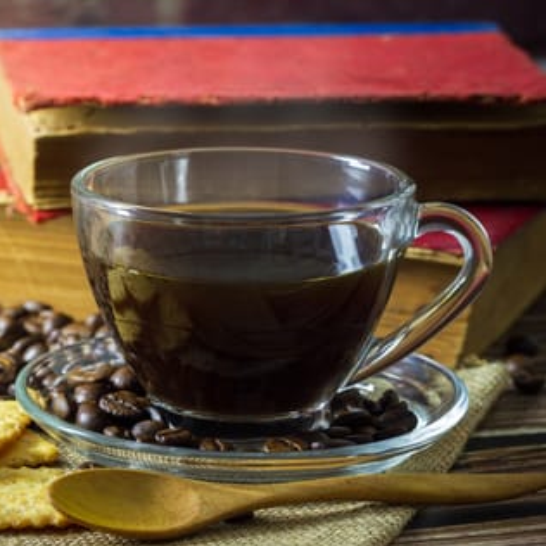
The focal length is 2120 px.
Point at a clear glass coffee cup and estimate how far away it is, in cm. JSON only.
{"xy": [261, 275], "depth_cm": 62.5}
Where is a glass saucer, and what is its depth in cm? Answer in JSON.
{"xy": [251, 467], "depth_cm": 61.6}
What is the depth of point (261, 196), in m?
0.711
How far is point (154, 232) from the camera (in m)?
0.633
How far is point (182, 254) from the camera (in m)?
0.631
